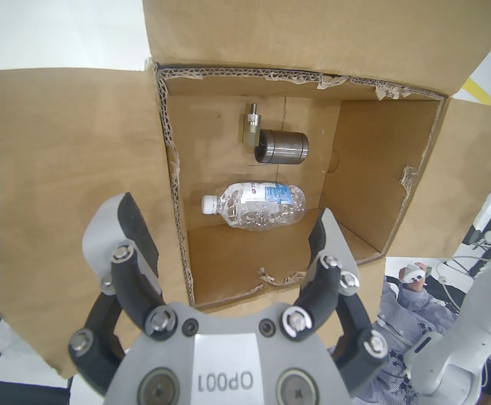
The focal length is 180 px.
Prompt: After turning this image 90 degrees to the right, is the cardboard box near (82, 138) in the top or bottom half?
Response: top

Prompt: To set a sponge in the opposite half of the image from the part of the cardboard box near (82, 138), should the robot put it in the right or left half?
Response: right

